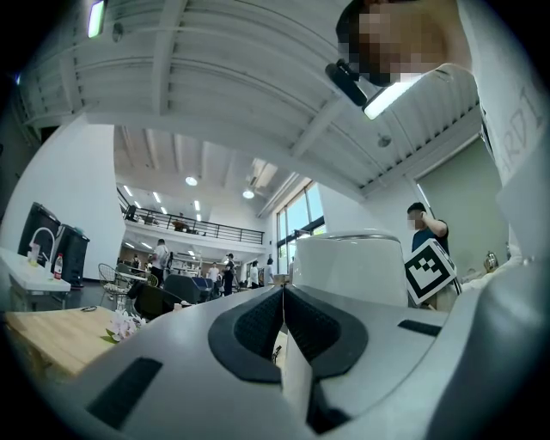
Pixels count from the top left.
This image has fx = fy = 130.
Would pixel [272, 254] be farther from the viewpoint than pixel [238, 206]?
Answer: Nope.
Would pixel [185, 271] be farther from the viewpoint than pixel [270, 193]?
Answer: Nope.
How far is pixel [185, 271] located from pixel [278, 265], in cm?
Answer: 417 centimeters.
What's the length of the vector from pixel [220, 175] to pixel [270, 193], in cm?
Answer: 278 centimeters.
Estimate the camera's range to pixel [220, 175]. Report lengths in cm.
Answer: 624 centimeters.
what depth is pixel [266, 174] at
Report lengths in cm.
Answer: 546 centimeters.
